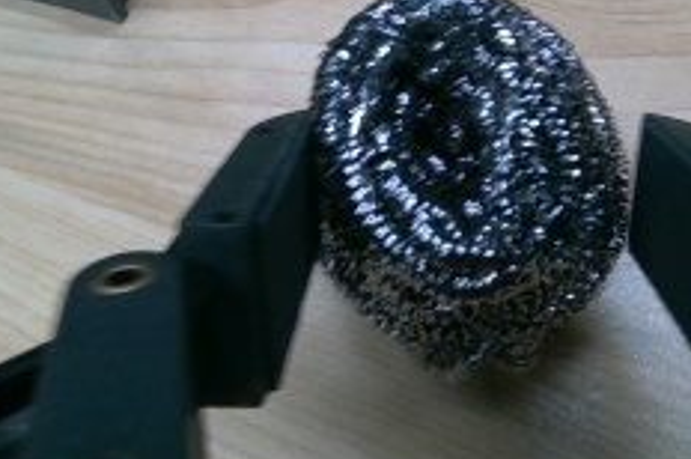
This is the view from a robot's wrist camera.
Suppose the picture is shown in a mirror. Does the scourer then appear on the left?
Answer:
Yes
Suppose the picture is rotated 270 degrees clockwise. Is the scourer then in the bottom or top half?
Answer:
Top
